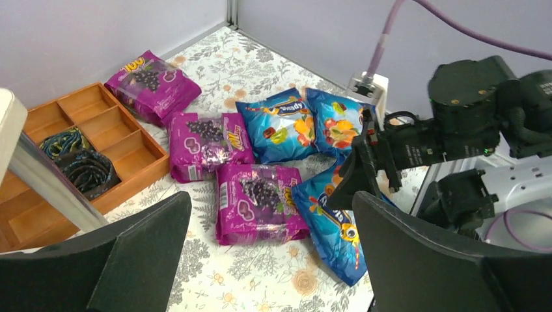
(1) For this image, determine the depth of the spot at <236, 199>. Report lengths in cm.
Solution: 46.6
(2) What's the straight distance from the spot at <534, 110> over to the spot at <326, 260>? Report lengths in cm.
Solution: 34.0
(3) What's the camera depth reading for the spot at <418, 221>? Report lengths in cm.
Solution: 9.9
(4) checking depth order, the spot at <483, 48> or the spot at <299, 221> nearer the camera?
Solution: spot at <299, 221>
